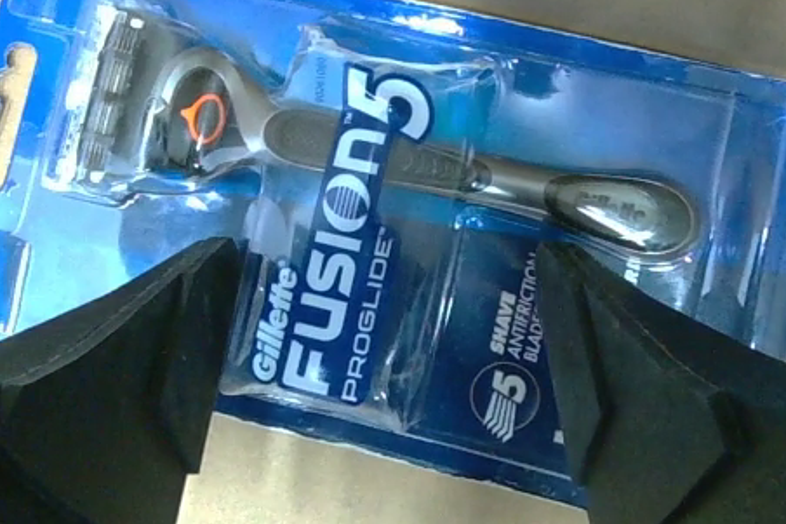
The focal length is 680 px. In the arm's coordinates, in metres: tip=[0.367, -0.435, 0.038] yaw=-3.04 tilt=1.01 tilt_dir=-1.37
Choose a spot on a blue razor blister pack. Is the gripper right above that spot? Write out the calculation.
Blue razor blister pack: pixel (376, 218)
Spot straight below the gripper: (387, 260)
Error right in the image ~ -0.002 m
Error up in the image ~ 0.008 m
Image right, in the arm's axes = (cos(yaw), sin(yaw)) = (cos(-3.04), sin(-3.04)) = (-0.995, -0.101)
Image up, in the arm's axes = (-sin(yaw), cos(yaw)) = (0.101, -0.995)
Move = error right * image right + error up * image up = -0.002 * (-0.995, -0.101) + 0.008 * (0.101, -0.995) = (0.003, -0.008) m
New position = tip + move = (0.367, -0.435) + (0.003, -0.008) = (0.370, -0.443) m
Length of the move = sqrt(0.003**2 + (-0.008)**2) = 0.009 m
Lined up (within 0.02 m)? 0.009 < 0.02, so yes
